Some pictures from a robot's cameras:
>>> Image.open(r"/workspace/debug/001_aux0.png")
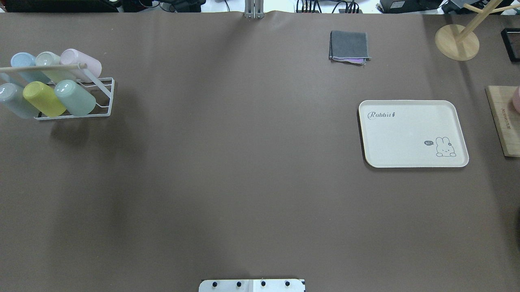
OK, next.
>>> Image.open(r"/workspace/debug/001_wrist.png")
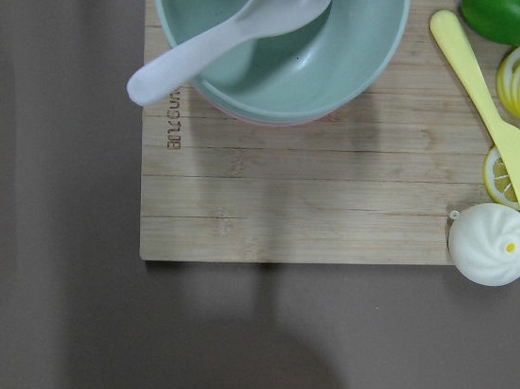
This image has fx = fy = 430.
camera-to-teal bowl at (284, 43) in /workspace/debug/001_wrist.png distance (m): 0.270
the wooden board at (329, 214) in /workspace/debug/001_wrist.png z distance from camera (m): 0.330
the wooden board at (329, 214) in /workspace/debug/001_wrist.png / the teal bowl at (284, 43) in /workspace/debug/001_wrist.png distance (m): 0.131
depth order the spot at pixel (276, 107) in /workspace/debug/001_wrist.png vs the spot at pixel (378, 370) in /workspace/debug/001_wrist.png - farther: spot at pixel (378, 370) in /workspace/debug/001_wrist.png
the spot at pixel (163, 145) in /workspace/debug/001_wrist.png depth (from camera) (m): 0.329
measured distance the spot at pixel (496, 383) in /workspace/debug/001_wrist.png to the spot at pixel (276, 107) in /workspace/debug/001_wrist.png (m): 0.288
